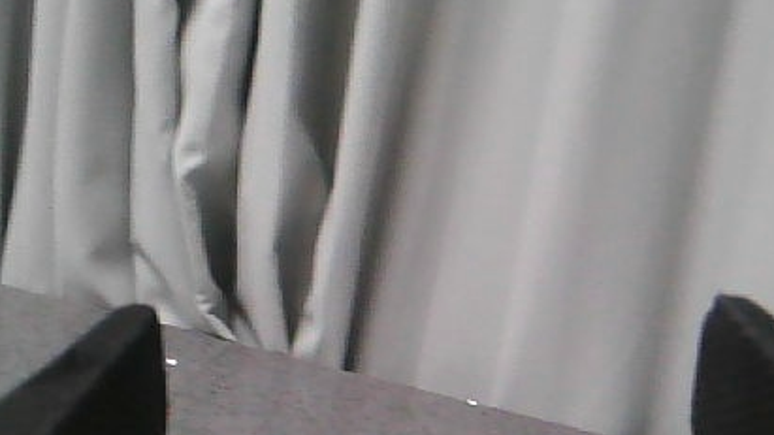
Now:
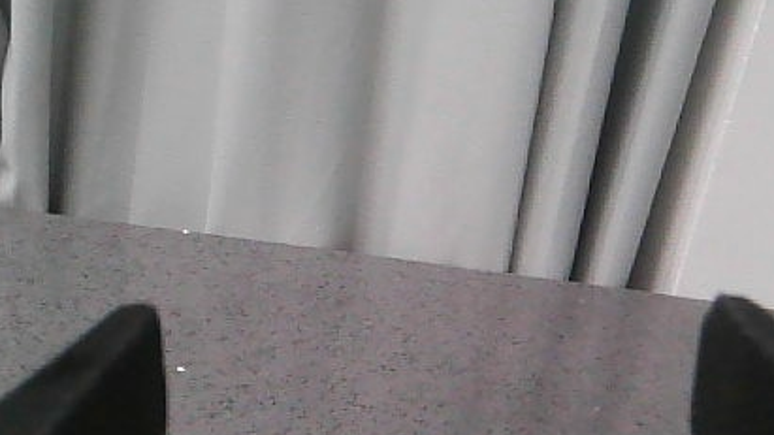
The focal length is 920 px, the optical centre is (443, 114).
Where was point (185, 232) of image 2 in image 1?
[472, 403]
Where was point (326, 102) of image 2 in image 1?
[625, 278]
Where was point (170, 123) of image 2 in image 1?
[464, 288]
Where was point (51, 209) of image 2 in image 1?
[346, 367]
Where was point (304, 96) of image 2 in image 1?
[601, 270]
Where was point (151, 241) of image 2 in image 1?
[439, 411]
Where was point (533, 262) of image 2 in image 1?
out of view
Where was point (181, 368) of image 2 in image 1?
out of view
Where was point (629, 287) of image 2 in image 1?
out of view
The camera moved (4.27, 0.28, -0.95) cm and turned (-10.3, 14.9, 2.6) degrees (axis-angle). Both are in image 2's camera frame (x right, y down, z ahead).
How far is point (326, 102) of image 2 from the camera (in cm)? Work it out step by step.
Same point in image 1: (625, 278)
Lens distortion: small
With the camera's turn undone = (625, 278) rotated by (10.3, -14.9, -2.6) degrees = (385, 106)
Disparity in x = 385 - 326 = 59 px
Pixels from centre = 385 - 443 = -58 px
Depth = (focal length * move right - pixels from centre * move ahead) / disparity = (920 * 4.27 - (-58) * (-0.95)) / 59 = (3928.4 - 55.1) / 59 = 3873.3 / 59 = 65.6 cm
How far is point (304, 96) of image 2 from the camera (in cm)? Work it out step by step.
Same point in image 1: (601, 270)
Lens distortion: small
With the camera's turn undone = (601, 270) rotated by (10.3, -14.9, -2.6) degrees = (362, 100)
Disparity in x = 362 - 304 = 58 px
Pixels from centre = 362 - 443 = -81 px
Depth = (focal length * move right - pixels from centre * move ahead) / disparity = (920 * 4.27 - (-81) * (-0.95)) / 58 = (3928.4 - 76.95) / 58 = 3851.45 / 58 = 66.4 cm
